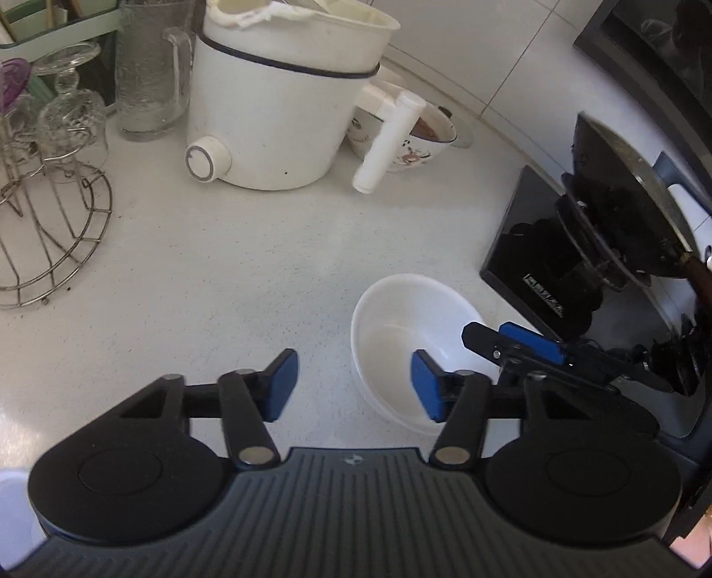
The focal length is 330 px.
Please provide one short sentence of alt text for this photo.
A black gripper with blue pads reaches over a white kitchen counter holding a bowl, cookware and glassware.
What's the z-distance of the spot at (159, 158) from the camera?
0.279 m
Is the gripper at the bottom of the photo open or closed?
It is open.
Which lies at a shorter distance from the camera: the plain white bowl at (403, 337) or the spot at (504, 126)?
the plain white bowl at (403, 337)
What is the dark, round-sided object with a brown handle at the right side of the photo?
A wok.
